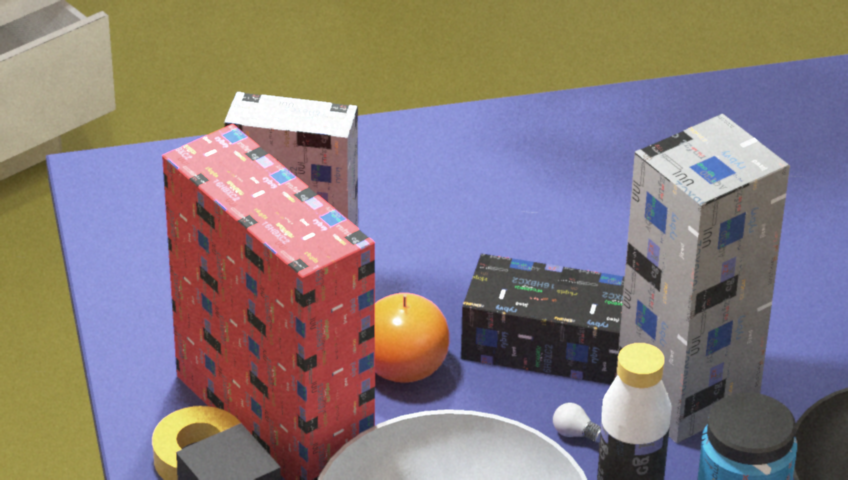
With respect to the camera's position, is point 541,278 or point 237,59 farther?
point 237,59

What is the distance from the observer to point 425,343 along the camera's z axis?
72.20 inches

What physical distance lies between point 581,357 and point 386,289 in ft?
0.577

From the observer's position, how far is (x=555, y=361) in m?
1.869

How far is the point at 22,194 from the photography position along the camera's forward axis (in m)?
3.252

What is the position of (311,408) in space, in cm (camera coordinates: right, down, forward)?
(-7.6, 11.3, 172.3)

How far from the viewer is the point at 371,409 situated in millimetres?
1766

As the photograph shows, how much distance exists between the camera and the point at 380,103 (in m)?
3.413

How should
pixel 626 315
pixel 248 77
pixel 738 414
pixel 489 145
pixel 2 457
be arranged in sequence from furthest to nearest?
pixel 248 77, pixel 2 457, pixel 489 145, pixel 626 315, pixel 738 414

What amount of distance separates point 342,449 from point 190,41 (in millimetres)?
1846

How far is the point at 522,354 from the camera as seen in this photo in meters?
1.872

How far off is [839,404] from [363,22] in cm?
184.0

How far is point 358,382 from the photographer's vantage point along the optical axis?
1.741m

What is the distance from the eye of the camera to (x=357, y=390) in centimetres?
174.5

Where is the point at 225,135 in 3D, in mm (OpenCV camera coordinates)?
(-136, -72, 1760)

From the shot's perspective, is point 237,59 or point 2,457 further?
point 237,59

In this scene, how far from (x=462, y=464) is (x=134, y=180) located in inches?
16.89
